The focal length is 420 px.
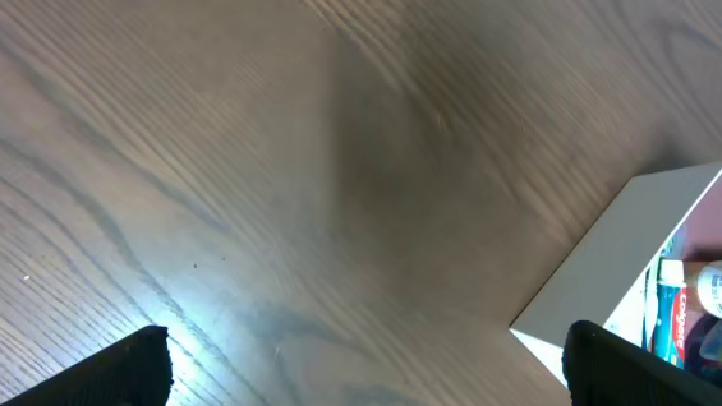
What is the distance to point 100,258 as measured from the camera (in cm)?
30.4

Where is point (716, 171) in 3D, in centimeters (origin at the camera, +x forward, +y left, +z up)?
(30.2, -26.0, 2.3)

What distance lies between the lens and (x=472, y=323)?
35.2 cm

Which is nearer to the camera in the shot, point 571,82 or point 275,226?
point 275,226

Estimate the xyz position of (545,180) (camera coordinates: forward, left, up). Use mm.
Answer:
(376, -167, 20)

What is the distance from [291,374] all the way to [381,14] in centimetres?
30.9

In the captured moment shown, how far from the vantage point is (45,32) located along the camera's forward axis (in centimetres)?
31.0

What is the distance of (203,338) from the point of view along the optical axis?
313mm

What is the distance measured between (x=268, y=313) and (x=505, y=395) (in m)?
0.21

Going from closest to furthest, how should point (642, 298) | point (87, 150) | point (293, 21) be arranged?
point (87, 150) → point (293, 21) → point (642, 298)

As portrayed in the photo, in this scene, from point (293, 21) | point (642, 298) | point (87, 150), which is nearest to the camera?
point (87, 150)

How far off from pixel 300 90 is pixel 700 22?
41.8cm

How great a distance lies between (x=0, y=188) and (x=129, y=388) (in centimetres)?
30.5

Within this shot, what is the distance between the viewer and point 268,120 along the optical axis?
0.34m

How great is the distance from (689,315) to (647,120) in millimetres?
187

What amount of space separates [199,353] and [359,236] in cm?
15.1

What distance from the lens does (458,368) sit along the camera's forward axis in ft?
1.14

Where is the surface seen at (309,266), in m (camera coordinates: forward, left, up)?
(0.332, 0.041, -0.050)

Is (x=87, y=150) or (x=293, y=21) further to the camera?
(x=293, y=21)

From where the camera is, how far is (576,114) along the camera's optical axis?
1.272ft

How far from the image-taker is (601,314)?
283 millimetres

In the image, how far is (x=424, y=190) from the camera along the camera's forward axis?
354 mm

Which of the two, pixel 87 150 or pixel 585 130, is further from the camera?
pixel 585 130
